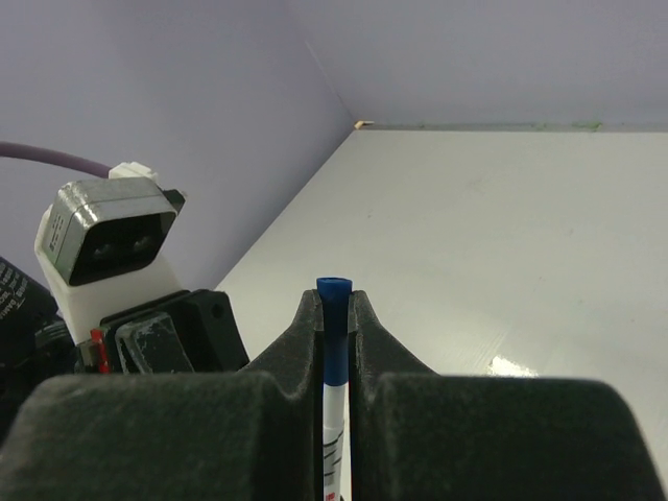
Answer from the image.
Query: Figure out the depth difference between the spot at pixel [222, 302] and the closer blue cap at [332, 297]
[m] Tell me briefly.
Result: Looks like 0.078 metres.
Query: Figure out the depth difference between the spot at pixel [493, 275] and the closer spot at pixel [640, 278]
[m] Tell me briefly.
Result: Looks like 0.091 metres.
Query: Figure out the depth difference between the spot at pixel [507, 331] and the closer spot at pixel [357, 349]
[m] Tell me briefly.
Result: Looks like 0.340 metres.
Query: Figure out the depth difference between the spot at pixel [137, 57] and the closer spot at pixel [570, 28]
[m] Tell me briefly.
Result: Looks like 0.146 metres.
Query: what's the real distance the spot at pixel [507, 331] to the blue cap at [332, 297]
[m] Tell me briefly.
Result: Estimated: 0.354 metres.
